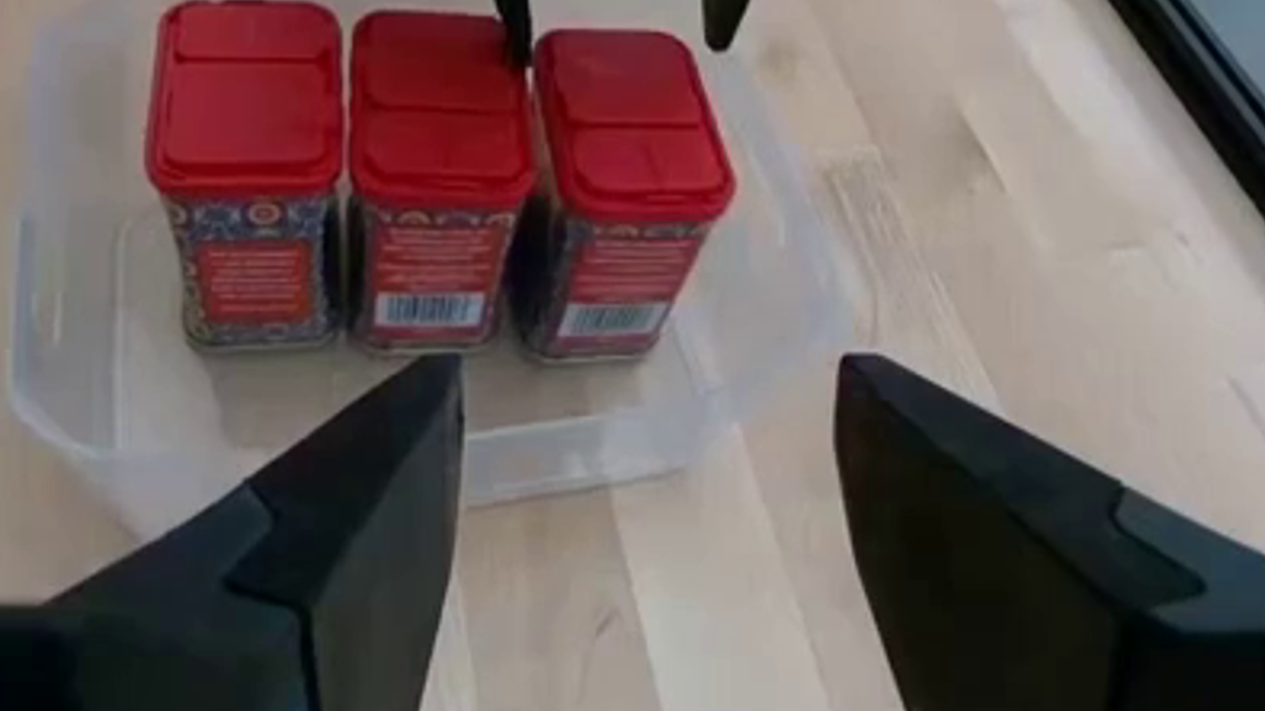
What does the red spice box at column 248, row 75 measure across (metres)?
It's about 0.044 metres across.
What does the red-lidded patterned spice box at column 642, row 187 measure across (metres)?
It's about 0.046 metres across.
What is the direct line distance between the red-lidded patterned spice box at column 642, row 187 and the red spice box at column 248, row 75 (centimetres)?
Looks like 10.5 centimetres.
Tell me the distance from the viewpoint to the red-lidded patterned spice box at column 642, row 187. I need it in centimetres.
Depth: 26.3 centimetres.
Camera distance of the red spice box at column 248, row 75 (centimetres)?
Depth: 26.5 centimetres.
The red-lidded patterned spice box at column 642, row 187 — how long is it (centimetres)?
About 9.8 centimetres, I think.
